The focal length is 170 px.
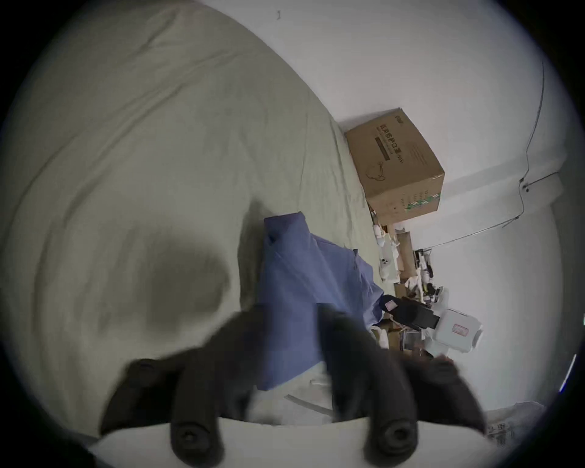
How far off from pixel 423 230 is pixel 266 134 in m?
2.900

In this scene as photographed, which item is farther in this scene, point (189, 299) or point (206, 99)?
point (206, 99)

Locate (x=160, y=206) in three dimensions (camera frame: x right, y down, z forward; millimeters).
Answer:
(-100, -21, 105)

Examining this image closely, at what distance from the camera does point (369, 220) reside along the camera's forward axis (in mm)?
789

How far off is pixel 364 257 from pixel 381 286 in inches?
11.18

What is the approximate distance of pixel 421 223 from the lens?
6.863ft

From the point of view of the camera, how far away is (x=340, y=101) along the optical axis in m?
0.862

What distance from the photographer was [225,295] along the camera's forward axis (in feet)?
0.437

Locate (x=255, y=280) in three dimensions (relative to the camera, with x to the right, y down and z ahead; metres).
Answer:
(-0.036, 0.044, 0.162)

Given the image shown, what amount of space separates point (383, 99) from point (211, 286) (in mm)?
1322

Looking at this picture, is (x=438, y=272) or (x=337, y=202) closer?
(x=337, y=202)

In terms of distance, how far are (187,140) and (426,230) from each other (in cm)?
306.0

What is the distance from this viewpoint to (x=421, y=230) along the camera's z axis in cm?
223.7

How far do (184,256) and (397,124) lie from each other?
51.26 inches

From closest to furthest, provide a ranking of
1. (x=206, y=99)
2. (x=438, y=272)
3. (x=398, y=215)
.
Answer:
1. (x=206, y=99)
2. (x=398, y=215)
3. (x=438, y=272)

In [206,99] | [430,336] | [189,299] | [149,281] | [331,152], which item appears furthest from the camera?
[331,152]

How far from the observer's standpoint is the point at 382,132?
0.919 metres

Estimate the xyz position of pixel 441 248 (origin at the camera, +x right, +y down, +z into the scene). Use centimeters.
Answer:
(278.9, 26.3, 246.7)

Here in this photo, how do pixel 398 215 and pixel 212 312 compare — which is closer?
pixel 212 312

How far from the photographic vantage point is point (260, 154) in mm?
221

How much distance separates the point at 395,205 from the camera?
0.961 meters

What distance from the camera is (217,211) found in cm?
14.8

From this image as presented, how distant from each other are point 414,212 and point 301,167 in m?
1.140
